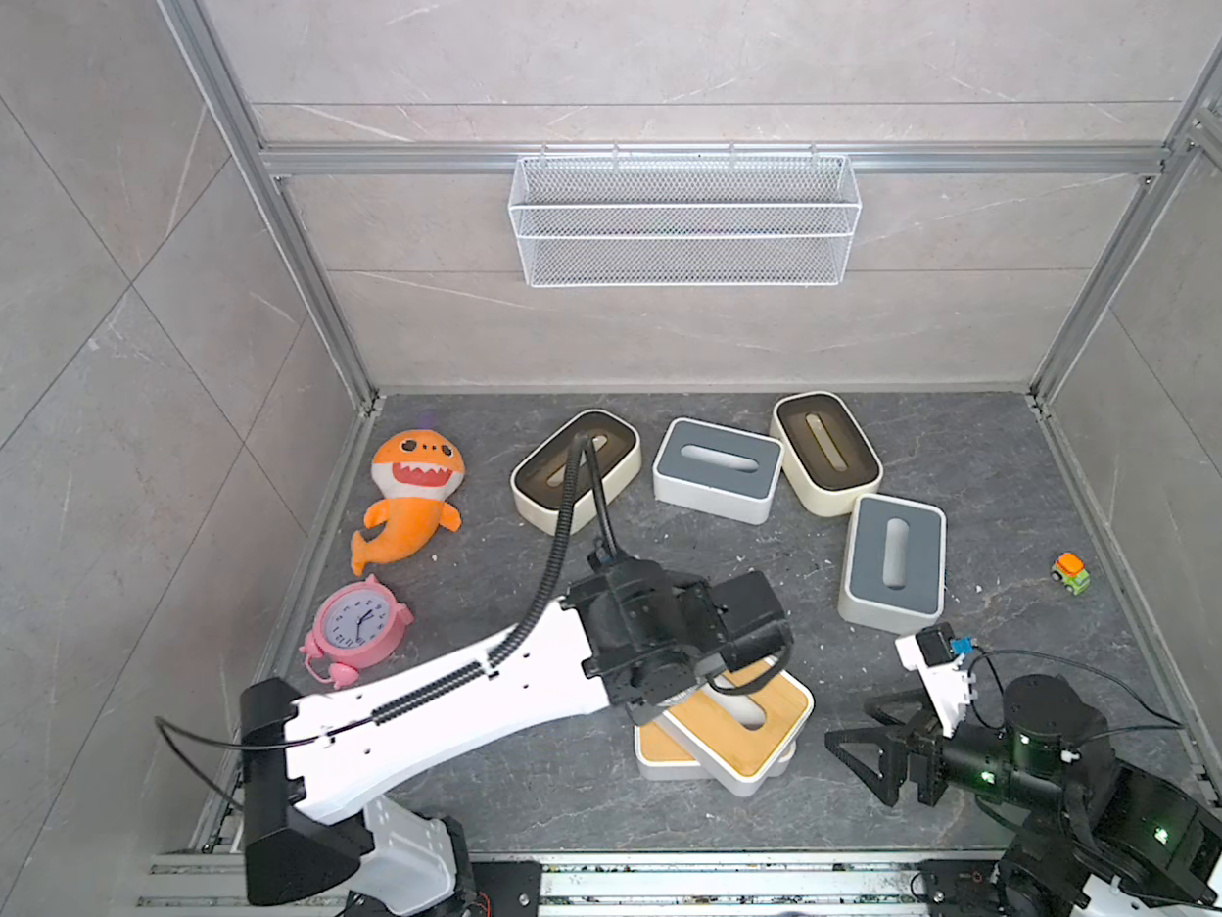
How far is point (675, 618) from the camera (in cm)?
44.8
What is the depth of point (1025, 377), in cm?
126.6
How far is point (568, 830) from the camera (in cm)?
79.8
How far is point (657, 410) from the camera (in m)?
1.212
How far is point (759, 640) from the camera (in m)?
0.504
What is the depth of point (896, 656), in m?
0.660
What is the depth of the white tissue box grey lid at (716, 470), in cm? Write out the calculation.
Physical span ≈ 18.9 cm
Opposite edges: (653, 456), (778, 483)
Span in pixels = √((778 − 653)² + (483 − 456)²) = 128 px
Focal length ≈ 710 px
Distance from the camera = focal length × physical span ÷ span in pixels = 710 × 18.9 ÷ 128 = 104.8 cm
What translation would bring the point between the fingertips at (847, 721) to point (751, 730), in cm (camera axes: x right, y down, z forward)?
-9.1, 2.6, 4.5
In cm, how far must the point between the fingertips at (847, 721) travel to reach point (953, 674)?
12.4
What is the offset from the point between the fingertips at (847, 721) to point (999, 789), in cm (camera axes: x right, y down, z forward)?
10.6, 2.0, -9.9
